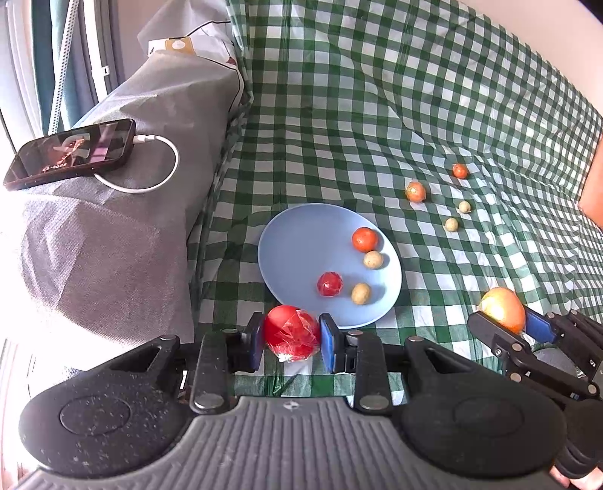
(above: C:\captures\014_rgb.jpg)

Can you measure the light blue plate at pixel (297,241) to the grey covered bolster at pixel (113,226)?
approximately 0.247 m
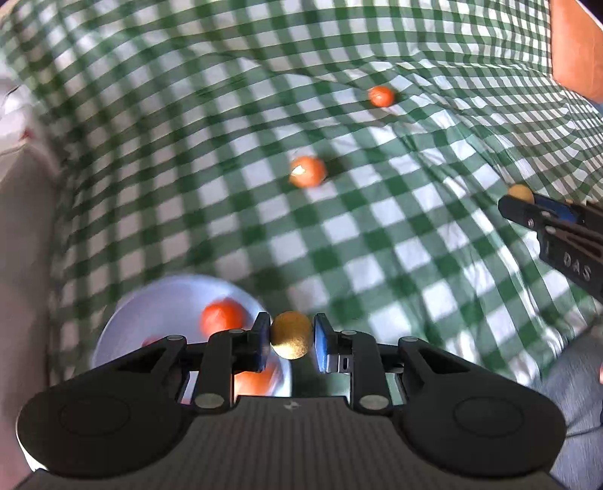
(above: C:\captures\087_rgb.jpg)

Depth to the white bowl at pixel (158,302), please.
approximately 0.251 m
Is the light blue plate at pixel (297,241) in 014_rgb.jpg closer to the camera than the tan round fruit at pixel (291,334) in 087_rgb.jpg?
no
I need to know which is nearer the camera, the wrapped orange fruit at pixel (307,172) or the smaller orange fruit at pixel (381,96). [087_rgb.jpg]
the wrapped orange fruit
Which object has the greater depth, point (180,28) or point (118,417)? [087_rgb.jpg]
point (180,28)
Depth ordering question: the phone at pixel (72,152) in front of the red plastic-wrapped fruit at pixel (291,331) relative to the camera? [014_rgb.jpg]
no
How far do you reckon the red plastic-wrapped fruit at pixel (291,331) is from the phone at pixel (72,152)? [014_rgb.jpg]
approximately 0.265 m
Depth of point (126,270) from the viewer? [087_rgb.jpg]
approximately 0.289 m
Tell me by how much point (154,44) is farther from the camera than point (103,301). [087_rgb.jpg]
approximately 0.041 m
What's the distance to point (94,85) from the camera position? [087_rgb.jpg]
approximately 0.326 m
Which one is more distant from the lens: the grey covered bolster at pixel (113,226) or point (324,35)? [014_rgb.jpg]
point (324,35)
